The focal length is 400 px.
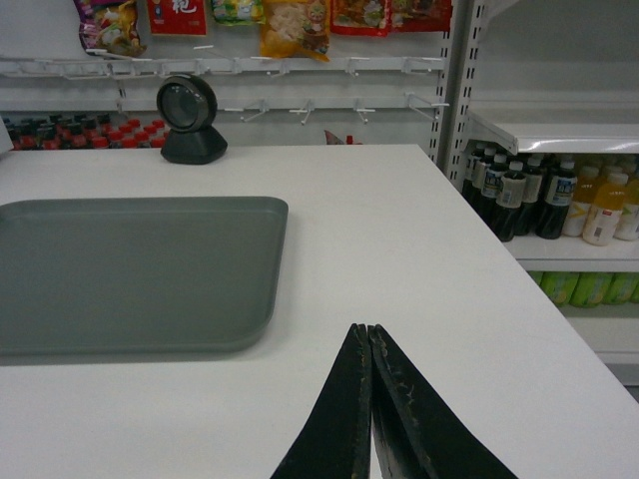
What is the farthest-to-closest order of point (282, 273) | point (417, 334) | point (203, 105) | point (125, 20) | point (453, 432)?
1. point (125, 20)
2. point (203, 105)
3. point (282, 273)
4. point (417, 334)
5. point (453, 432)

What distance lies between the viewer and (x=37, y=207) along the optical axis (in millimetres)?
484

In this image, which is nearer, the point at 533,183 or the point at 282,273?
the point at 282,273

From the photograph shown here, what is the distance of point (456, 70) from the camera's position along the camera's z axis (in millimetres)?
1122

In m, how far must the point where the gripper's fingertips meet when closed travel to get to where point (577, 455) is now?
0.200

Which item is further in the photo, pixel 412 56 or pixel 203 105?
pixel 412 56

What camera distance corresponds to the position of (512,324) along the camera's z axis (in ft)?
1.040

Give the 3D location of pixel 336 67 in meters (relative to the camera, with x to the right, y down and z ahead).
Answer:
(0.027, -0.485, 1.073)

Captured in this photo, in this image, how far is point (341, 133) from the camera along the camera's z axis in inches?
46.68

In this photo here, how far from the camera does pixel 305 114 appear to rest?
1155mm

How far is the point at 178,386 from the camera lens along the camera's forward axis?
0.262 metres

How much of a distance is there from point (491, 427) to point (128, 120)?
123.8 cm

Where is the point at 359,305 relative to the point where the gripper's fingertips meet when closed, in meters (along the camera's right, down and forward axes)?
(0.019, 0.027, 0.235)

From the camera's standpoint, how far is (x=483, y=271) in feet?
1.254

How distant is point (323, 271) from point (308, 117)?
0.875 m

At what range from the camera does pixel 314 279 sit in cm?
37.0

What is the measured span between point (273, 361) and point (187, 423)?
0.068 metres

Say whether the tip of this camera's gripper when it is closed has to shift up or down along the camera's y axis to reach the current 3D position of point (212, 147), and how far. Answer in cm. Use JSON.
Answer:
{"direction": "up", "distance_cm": 19.0}

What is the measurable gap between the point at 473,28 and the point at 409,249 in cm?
92.2

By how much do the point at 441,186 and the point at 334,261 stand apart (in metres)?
0.263

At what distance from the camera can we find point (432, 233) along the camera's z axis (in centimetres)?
45.4

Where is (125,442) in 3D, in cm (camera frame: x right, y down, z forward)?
(-11.6, 11.4, 22.7)

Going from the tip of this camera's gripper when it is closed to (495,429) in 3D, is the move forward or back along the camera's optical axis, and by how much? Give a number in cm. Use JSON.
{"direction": "forward", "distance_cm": 13.4}

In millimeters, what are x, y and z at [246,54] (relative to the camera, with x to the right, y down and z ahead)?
(-218, -517, 1067)

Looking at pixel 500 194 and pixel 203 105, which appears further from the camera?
pixel 500 194

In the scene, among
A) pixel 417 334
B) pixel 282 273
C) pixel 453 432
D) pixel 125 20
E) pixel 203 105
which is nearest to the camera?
pixel 453 432

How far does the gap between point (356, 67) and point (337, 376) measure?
1125 mm
